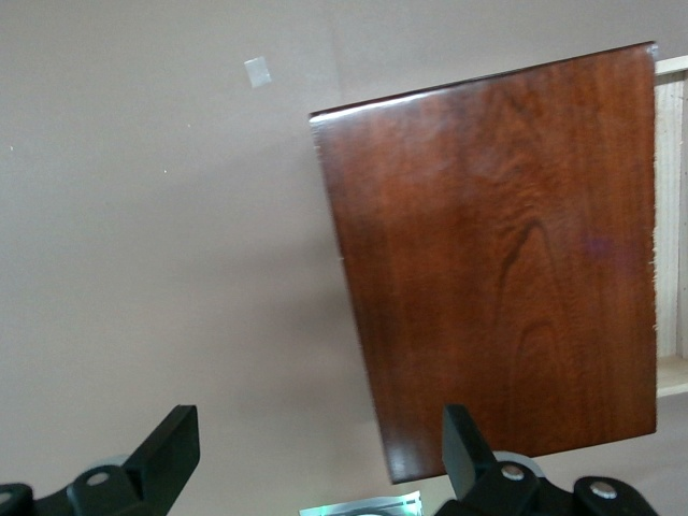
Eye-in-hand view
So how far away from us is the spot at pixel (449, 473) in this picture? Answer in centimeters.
13.9
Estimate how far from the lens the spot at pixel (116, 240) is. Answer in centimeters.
53.6
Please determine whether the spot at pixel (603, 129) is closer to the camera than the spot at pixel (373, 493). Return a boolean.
true
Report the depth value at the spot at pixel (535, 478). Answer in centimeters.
10.2
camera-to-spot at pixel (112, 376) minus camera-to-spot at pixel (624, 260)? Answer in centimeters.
24.4
